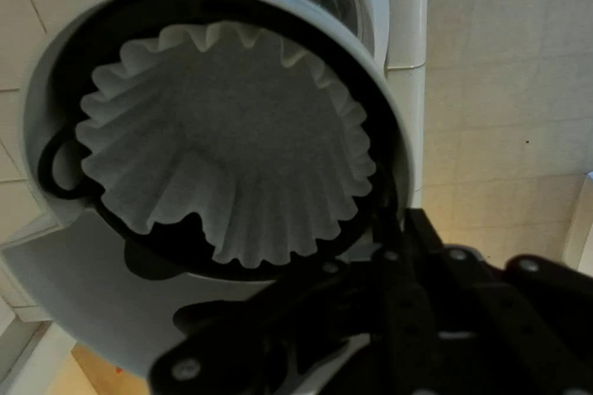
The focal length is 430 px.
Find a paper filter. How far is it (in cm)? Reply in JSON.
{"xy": [238, 118], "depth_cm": 21.9}
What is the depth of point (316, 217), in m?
0.213
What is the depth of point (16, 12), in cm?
41.9
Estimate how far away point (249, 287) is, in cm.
22.1
